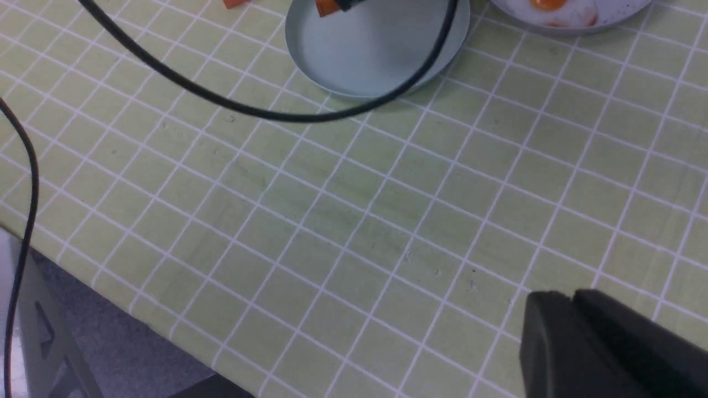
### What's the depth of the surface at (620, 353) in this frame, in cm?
8.7

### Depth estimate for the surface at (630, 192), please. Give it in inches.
16.6

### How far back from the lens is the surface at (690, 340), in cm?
37.2

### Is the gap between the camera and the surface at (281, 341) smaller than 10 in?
No

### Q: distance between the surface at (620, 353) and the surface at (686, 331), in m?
0.354

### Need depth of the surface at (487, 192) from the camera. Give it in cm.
44.1

